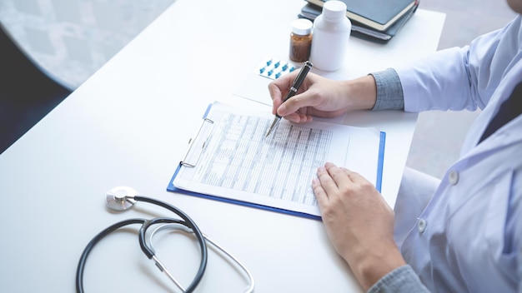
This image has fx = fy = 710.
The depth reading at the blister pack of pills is 1250 mm.
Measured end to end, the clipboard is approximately 297 mm.
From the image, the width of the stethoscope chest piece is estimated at 46 mm.
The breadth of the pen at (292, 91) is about 10 mm.
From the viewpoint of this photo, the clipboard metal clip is 1078 mm away.
